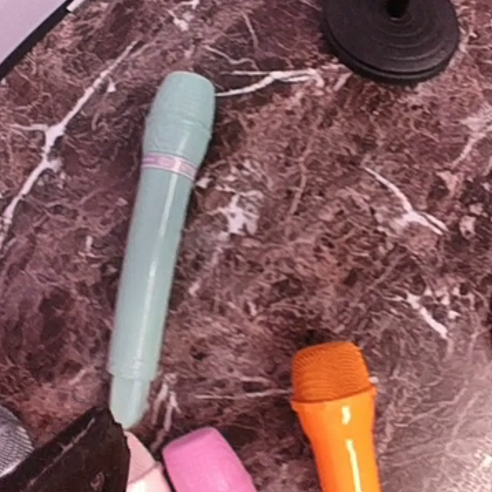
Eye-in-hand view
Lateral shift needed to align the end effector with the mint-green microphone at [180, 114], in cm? left 8.5 cm
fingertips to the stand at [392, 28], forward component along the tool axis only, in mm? 303 mm
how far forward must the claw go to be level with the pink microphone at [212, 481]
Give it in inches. 3.0 in
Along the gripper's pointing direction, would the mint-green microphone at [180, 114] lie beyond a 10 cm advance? yep
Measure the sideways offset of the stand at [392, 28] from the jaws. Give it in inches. right 2.4 in
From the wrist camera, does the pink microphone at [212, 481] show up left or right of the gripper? left
